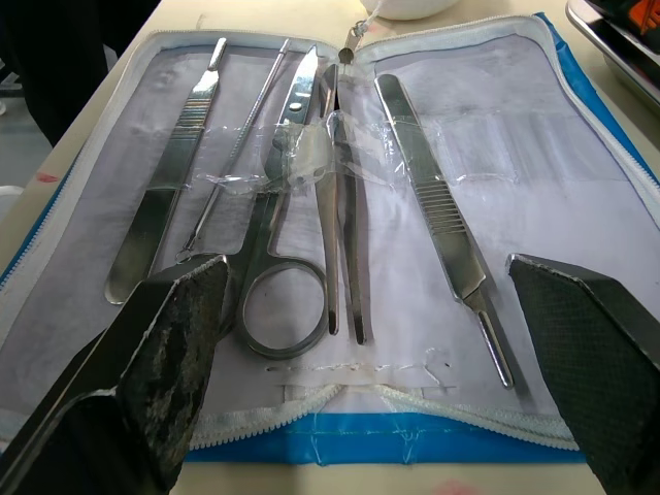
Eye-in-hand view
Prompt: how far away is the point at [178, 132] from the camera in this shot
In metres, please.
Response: 0.135 m.

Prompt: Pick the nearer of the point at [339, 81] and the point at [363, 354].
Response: The point at [363, 354] is nearer.

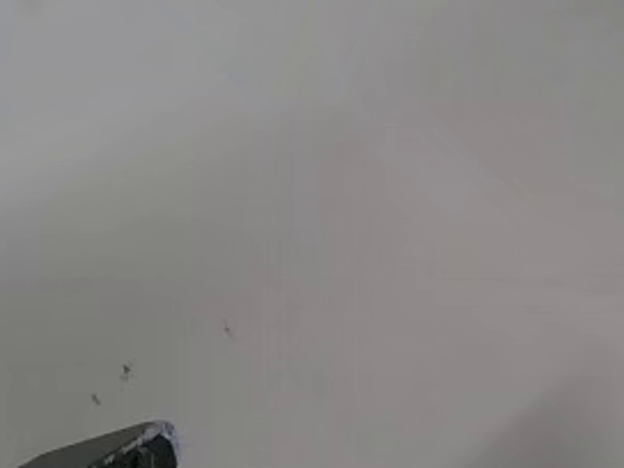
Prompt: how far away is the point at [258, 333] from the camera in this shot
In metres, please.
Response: 0.154 m.

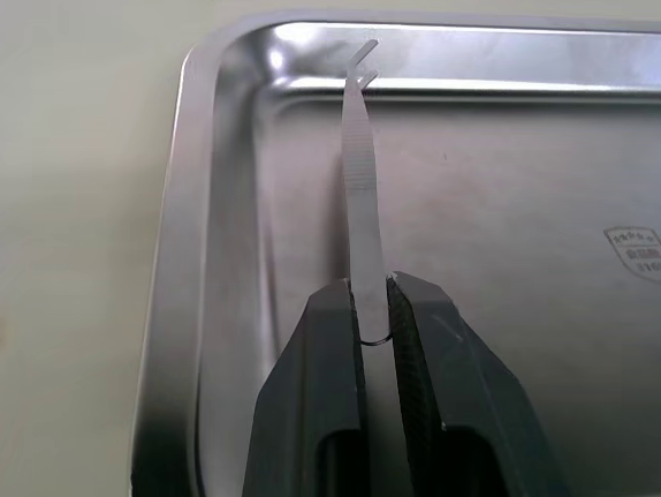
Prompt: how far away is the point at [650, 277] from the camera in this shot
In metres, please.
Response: 0.142 m.

